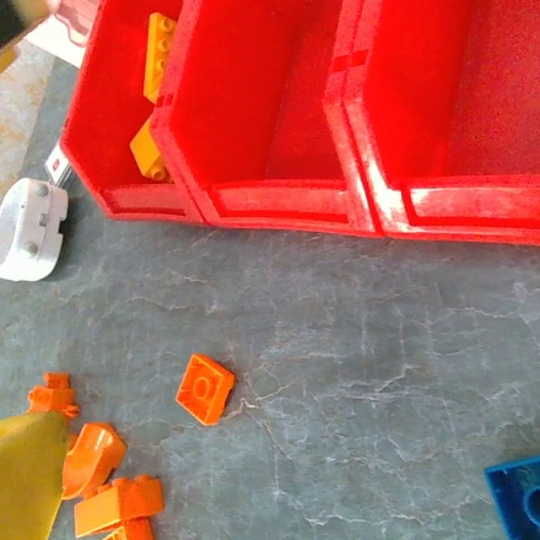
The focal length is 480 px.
Prompt: Along the gripper's pointing direction, how far is the fingertip plane from the blue lego seen at (523, 502)?
Response: about 4.7 cm

Prompt: vertical gripper-frame offset to the blue lego seen at (523, 502)?
Response: down by 8.3 cm

Prompt: How far must I translate sideways so my jaws align with the blue lego seen at (523, 502)?
Response: right by 7.7 cm

